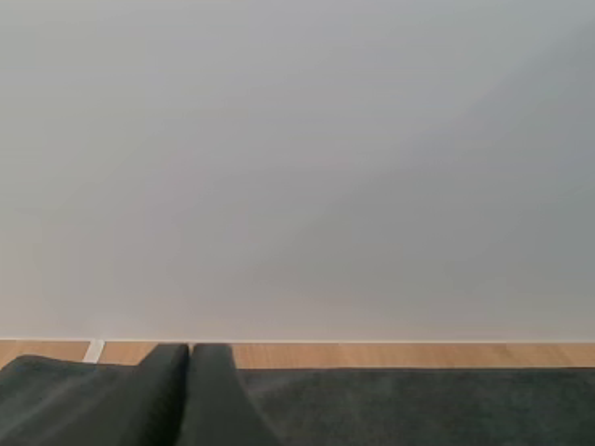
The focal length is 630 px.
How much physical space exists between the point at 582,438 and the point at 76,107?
1.361ft

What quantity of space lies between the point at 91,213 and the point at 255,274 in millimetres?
137

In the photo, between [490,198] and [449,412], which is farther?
[490,198]

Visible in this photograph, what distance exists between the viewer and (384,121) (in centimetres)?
45.7

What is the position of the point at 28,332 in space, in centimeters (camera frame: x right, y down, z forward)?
(-22.8, 9.3, 51.6)

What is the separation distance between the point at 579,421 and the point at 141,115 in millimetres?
373

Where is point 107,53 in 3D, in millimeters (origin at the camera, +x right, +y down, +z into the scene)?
(-133, -118, 428)

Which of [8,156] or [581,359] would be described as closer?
[8,156]

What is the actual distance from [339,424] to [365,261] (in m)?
0.132

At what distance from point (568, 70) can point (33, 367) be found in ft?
1.473

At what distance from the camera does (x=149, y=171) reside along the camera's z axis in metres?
0.464

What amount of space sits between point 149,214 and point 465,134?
0.800 feet

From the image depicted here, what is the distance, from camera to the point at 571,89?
0.453 m

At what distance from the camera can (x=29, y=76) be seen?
1.416 feet

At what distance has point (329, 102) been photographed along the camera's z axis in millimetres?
449

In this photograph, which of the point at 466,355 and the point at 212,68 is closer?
the point at 212,68

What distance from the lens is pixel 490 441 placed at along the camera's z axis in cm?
41.7

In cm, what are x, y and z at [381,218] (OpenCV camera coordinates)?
(6.4, -0.4, 48.7)

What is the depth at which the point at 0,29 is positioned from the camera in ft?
1.372

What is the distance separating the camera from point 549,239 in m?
0.500

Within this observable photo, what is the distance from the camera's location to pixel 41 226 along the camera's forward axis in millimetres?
479
